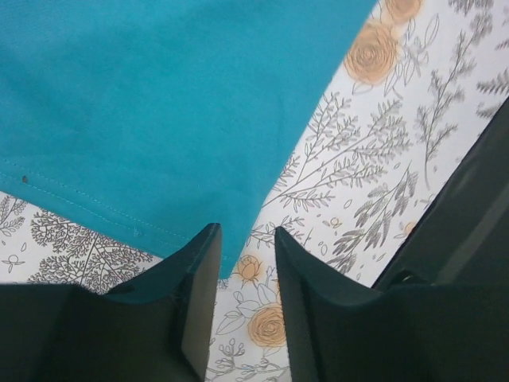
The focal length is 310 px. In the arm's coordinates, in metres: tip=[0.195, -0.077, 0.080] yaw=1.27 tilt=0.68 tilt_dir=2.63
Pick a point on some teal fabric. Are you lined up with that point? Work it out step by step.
Teal fabric: at (154, 115)
Spot straight below the gripper: (230, 199)
Gap right in the image ~ -0.048 m
Gap up in the image ~ 0.055 m
Image right, in the arm's axes = (cos(yaw), sin(yaw)) = (cos(1.27), sin(1.27)) = (0.296, 0.955)
Image up, in the arm's axes = (-sin(yaw), cos(yaw)) = (-0.955, 0.296)
Move = gap right * image right + gap up * image up = -0.048 * (0.296, 0.955) + 0.055 * (-0.955, 0.296) = (-0.067, -0.030) m
Target = tip + move = (0.195, -0.077) + (-0.067, -0.030) = (0.128, -0.107) m
Length of the move = sqrt((-0.067)**2 + (-0.030)**2) = 0.073 m
Lined up (within 0.02 m)? 0.073 >= 0.02, so no
